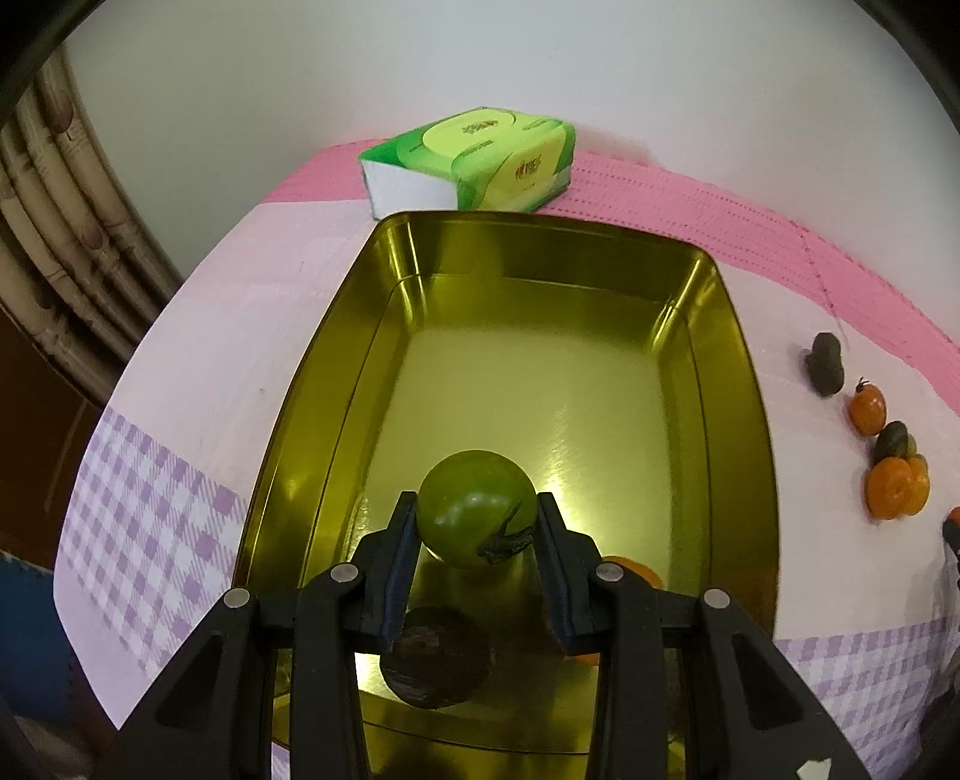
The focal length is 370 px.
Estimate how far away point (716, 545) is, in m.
0.129
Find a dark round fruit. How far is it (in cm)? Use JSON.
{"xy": [435, 660], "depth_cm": 9.8}
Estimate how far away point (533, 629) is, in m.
0.124
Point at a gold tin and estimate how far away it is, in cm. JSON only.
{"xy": [540, 372], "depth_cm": 17.9}
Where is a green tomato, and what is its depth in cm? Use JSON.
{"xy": [474, 507], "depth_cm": 9.9}
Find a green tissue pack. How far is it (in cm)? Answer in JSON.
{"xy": [474, 159], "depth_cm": 18.0}
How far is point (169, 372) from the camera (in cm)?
19.9
